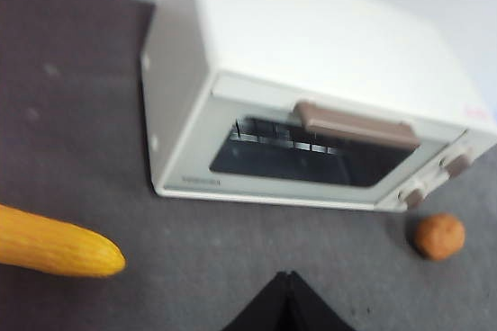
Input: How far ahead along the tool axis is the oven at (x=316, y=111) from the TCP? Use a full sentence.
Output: The along-axis distance from the fingertips to the oven at (x=316, y=111) works out to 24.6 cm.
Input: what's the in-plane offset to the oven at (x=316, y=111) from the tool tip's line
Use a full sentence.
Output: Getting the TCP in line with the oven at (x=316, y=111) takes 2.4 cm to the right and 2.2 cm up.
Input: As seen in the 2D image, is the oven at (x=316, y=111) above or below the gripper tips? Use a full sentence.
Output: In the 2D image, the oven at (x=316, y=111) is above the gripper tips.
